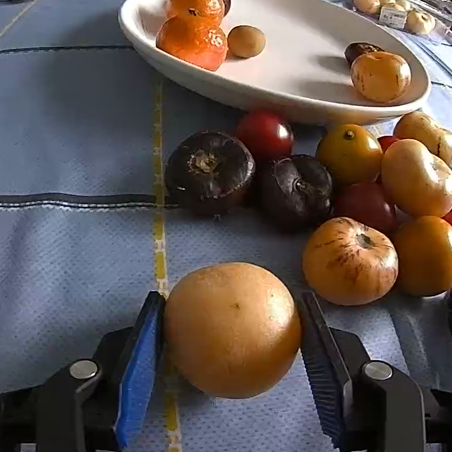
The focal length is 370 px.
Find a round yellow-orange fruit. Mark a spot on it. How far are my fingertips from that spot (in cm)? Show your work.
Where the fingertips would meet: pixel (232, 303), depth ~ 13.1 cm
Round yellow-orange fruit: pixel (233, 329), depth ~ 10.1 cm
Forward = object depth - fingertip depth = 10.1 - 13.1 = -3.0 cm
Right of the fingertips ~ 0.1 cm
Down from the fingertips ~ 0.0 cm
Straight-line distance = sqrt(forward**2 + right**2 + down**2) = sqrt((-3.0)**2 + 0.1**2 + 0.0**2) = 3.0 cm
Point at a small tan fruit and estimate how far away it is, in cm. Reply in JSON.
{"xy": [246, 41], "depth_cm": 25.4}
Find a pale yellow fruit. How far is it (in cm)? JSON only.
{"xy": [381, 77], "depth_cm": 23.2}
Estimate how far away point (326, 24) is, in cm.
34.5
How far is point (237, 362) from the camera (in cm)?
9.9
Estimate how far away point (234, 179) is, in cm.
16.6
